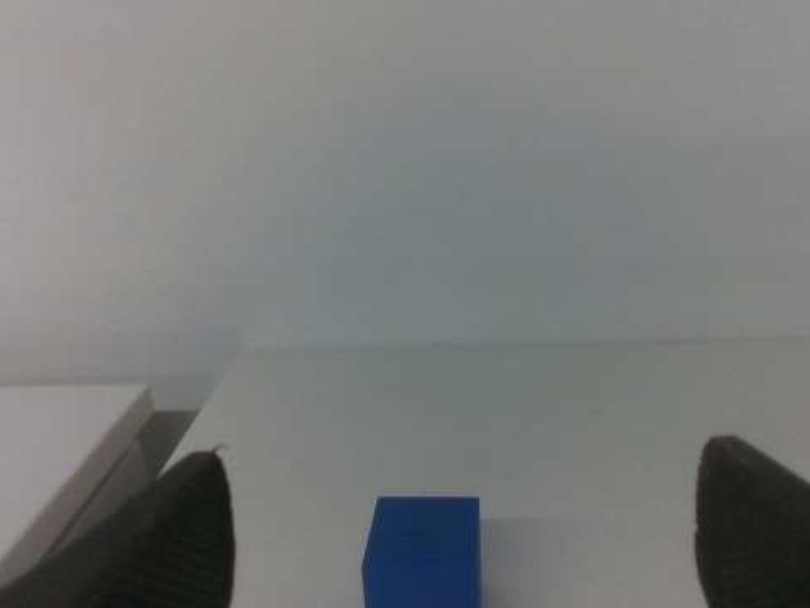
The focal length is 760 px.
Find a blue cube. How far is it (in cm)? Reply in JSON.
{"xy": [422, 556], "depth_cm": 34.4}
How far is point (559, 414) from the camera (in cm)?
54.8
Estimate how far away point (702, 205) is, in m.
0.608
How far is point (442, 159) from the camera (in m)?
0.601
